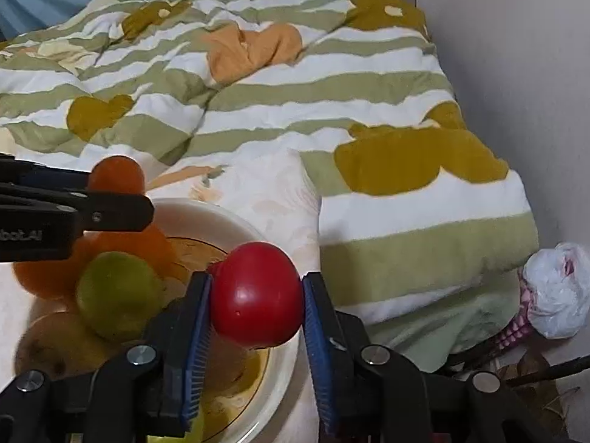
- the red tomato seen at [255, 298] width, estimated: 3 cm
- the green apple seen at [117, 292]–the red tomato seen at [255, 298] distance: 11 cm
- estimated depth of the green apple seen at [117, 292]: 19 cm
